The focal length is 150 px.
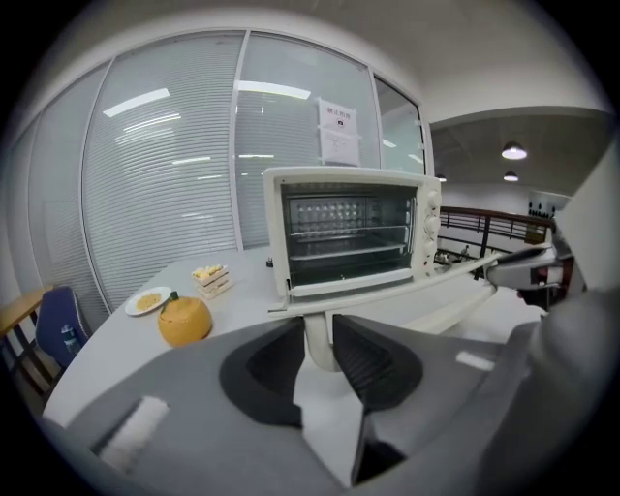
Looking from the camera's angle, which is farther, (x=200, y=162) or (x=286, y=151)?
(x=286, y=151)

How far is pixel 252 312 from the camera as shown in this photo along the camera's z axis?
0.269 m

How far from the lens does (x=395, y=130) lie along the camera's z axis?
1.137m

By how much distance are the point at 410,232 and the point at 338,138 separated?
0.853 m

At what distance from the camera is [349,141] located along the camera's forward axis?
34.25 inches

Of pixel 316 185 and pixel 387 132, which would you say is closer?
pixel 316 185

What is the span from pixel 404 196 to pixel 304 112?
2.790 ft

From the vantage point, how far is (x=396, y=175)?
0.260 m

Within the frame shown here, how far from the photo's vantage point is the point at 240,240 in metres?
0.739

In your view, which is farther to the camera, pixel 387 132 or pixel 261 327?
pixel 387 132

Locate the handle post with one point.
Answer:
[318, 339]

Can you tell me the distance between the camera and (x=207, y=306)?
0.277 metres

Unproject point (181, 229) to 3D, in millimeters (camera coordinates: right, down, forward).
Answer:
(-685, -84, 605)

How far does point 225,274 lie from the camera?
0.355 meters

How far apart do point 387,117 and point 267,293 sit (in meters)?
1.769

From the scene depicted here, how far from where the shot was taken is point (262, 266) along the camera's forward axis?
513mm

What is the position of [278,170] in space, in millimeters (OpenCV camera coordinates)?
(-58, -126, 227)

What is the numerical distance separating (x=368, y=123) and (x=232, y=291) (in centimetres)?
138.4
